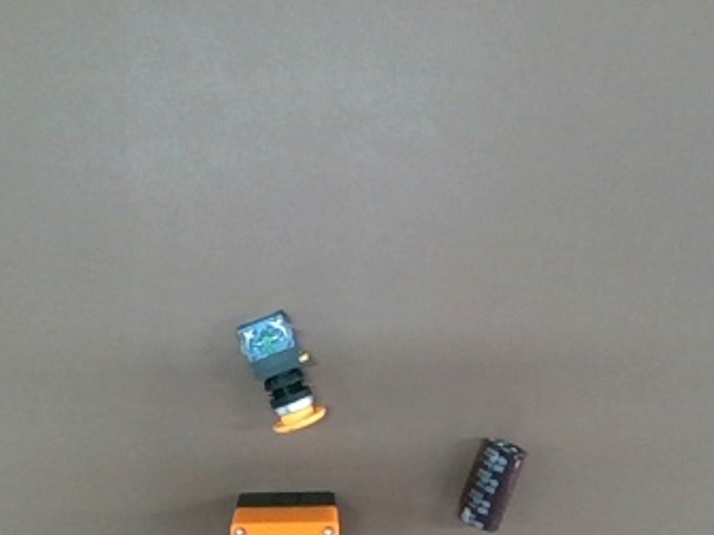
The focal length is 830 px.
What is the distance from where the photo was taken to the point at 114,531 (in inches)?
22.79

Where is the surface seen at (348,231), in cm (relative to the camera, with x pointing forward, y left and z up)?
(57.4, 0.6, 2.4)

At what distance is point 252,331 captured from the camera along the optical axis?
0.552 m

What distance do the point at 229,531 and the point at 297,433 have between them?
0.090m

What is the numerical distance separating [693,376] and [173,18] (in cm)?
43.8

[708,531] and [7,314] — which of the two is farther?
[708,531]

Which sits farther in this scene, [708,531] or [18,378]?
[708,531]

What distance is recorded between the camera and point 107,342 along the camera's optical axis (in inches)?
22.42

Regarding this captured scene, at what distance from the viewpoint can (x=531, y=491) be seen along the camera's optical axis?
0.595 metres

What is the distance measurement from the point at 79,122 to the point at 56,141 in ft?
0.067

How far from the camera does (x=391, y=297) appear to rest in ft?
1.901

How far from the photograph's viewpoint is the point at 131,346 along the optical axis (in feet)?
1.872

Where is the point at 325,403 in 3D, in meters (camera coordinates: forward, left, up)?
(0.582, 0.023, -0.098)

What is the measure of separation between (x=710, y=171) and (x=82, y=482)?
49.4cm

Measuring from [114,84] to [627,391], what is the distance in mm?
415

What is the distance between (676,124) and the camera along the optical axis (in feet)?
1.912

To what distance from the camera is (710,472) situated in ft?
1.977

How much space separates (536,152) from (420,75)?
0.094 meters

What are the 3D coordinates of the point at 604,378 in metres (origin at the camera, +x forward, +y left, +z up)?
(0.593, -0.177, -0.080)

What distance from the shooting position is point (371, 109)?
0.570 metres
